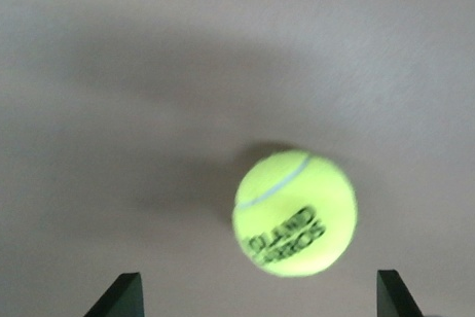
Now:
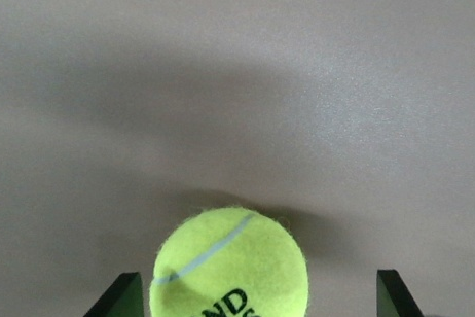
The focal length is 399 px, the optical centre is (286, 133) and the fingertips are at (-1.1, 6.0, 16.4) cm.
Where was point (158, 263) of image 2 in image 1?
[241, 193]
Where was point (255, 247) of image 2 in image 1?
[317, 179]
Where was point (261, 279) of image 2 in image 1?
[323, 201]
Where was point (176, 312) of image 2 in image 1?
[259, 226]
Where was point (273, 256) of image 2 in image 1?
[331, 186]
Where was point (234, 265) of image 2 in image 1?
[302, 191]
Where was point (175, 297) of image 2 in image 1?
[258, 215]
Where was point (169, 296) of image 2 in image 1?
[253, 215]
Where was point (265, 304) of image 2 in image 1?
[326, 220]
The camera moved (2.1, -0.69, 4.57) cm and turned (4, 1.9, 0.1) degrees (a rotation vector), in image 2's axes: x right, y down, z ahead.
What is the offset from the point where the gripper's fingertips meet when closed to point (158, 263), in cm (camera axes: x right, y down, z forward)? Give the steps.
In image 1: (241, 193)
Lens distortion: small
Corrected for the turn = (241, 193) rotated by (-4, -1.9, -0.1) degrees = (227, 222)
Parallax in x = 227 - 158 = 69 px
Pixels from centre = 227 - 286 = -59 px
Depth = (focal length * move right - pixels from centre * move ahead) / parallax = (399 * 2.1 - (-59) * 4.57) / 69 = (837.9 - (-269.63)) / 69 = 1107.53 / 69 = 16.1 cm
Right of the camera = (x - centre x) * depth / focal length = (158 - 286) * 16.1 / 399 = -5.2 cm
Down from the camera = (y - centre y) * depth / focal length = (263 - 133) * 16.1 / 399 = 5.2 cm
From the fingertips = (right, down, depth) - fingertips = (-5.2, 5.2, 16.1) - (-1.1, 6.0, 16.4) = (-4.1, -0.8, -0.3) cm
Between the fingers? maybe
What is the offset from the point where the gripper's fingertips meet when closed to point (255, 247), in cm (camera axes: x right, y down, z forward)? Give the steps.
In image 1: (317, 179)
Lens distortion: small
Corrected for the turn = (317, 179) rotated by (-4, -1.9, -0.1) degrees = (304, 207)
Parallax in x = 304 - 255 = 49 px
Pixels from centre = 304 - 286 = 18 px
Depth = (focal length * move right - pixels from centre * move ahead) / parallax = (399 * 2.1 - 18 * 4.57) / 49 = (837.9 - 82.26) / 49 = 755.64 / 49 = 15.4 cm
Right of the camera = (x - centre x) * depth / focal length = (255 - 286) * 15.4 / 399 = -1.2 cm
Down from the camera = (y - centre y) * depth / focal length = (247 - 133) * 15.4 / 399 = 4.4 cm
From the fingertips = (right, down, depth) - fingertips = (-1.2, 4.4, 15.4) - (-1.1, 6.0, 16.4) = (-0.1, -1.6, -1.0) cm
Between the fingers? maybe
